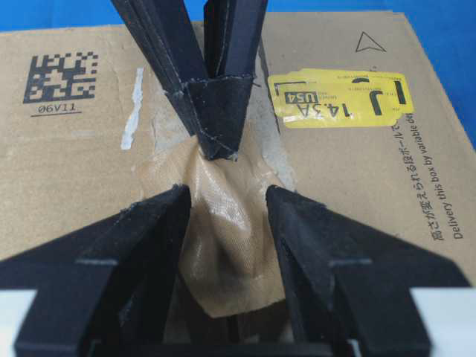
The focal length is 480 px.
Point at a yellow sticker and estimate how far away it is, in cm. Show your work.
Location: (338, 97)
Endpoints: (271, 98), (411, 98)
Size in pixels = 411 − 271 = 140 px
Physical size ≈ 6.3 cm
Depth = focal length × physical size ÷ size in pixels = 480 × 6.3 ÷ 140 = 21.6 cm
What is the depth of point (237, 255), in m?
0.17
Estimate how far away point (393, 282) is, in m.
0.08
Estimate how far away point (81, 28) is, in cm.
23.2
